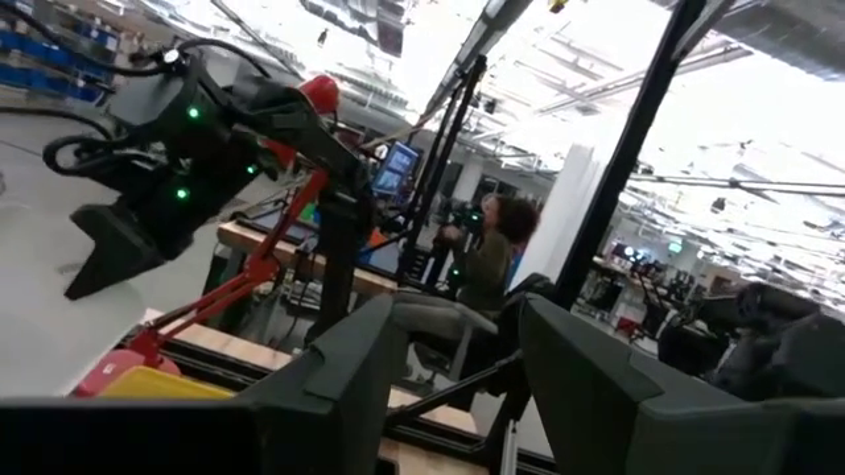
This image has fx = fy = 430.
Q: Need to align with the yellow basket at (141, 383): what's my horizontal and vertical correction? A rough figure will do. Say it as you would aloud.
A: eleven inches to the left, then eight inches down
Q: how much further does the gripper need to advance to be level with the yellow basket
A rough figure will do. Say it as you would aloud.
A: nine inches
